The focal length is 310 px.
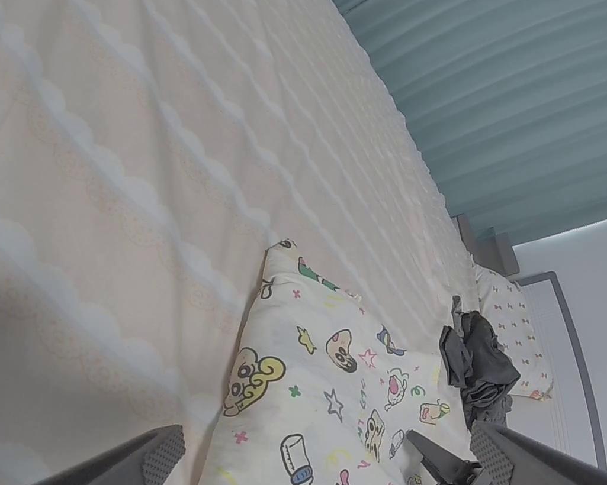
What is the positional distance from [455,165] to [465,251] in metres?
0.470

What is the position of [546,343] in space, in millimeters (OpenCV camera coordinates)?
(1226, 484, 1217)

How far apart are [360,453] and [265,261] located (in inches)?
6.79

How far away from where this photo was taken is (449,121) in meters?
1.360

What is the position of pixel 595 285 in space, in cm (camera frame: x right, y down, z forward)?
(158.2, 18.7, 123.4)

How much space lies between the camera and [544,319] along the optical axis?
4.299 ft

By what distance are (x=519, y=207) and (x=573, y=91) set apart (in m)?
0.750

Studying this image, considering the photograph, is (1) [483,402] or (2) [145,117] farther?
(1) [483,402]

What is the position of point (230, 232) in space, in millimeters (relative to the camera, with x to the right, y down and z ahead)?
(-57, -8, 238)

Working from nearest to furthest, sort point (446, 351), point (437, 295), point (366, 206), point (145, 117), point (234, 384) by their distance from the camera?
1. point (234, 384)
2. point (145, 117)
3. point (366, 206)
4. point (446, 351)
5. point (437, 295)

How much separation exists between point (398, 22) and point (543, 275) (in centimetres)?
155.3

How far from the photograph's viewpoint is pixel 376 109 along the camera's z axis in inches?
32.32

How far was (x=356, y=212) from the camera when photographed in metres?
0.451

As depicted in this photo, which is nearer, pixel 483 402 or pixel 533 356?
pixel 483 402

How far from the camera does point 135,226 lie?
0.175m

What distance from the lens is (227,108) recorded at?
28.7 centimetres

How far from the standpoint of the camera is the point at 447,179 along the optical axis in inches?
62.64

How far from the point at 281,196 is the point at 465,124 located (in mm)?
1416

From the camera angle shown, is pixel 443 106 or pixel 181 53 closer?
pixel 181 53

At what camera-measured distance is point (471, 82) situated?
1203 mm

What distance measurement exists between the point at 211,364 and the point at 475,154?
1.666 metres

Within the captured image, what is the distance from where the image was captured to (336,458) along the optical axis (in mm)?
177

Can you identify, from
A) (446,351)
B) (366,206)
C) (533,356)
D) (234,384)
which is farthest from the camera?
(533,356)
